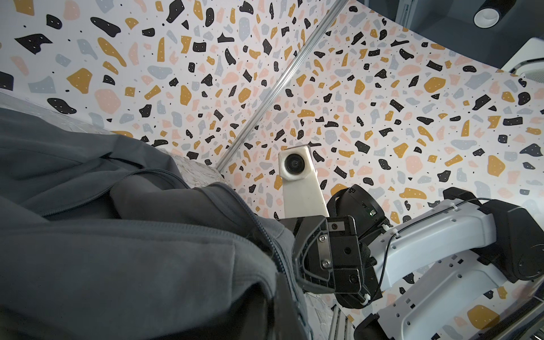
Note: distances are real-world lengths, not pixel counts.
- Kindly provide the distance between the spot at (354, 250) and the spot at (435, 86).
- It's about 839 mm.
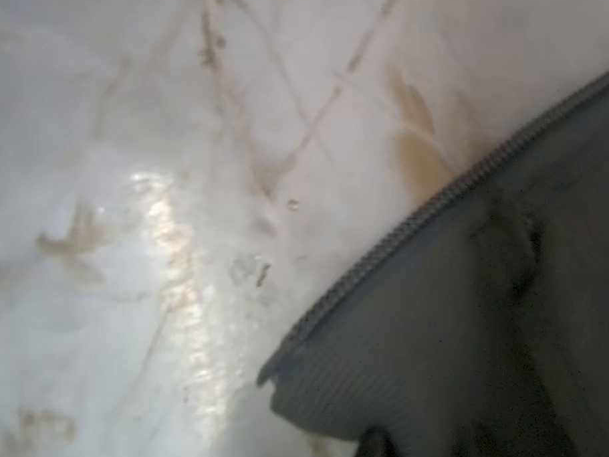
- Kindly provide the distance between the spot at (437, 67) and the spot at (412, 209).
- It's about 31 mm.
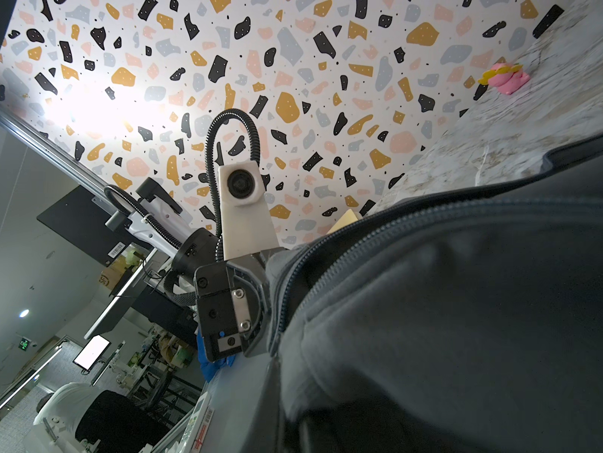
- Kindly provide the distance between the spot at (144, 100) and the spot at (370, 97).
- It's about 562 mm.
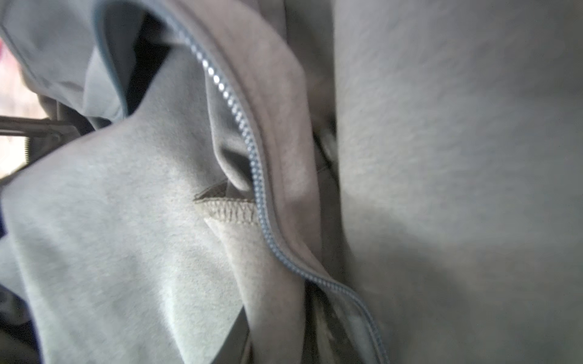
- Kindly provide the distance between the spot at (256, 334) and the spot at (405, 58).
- It's about 94 mm.
